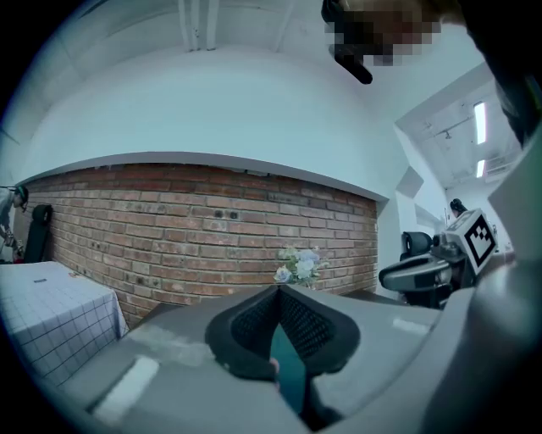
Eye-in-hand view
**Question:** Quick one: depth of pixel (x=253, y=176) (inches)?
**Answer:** Depth: 25.1 inches.

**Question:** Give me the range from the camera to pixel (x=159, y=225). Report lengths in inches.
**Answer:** Roughly 19.0 inches from the viewpoint.

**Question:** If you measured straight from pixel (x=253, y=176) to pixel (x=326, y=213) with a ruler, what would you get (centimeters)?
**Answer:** About 46.5 centimeters apart.

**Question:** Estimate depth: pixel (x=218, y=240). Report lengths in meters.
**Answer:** About 0.551 meters.

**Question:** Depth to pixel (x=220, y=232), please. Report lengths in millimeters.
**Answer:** It's roughly 558 millimeters from the lens.

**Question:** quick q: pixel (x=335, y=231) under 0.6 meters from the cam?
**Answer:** No

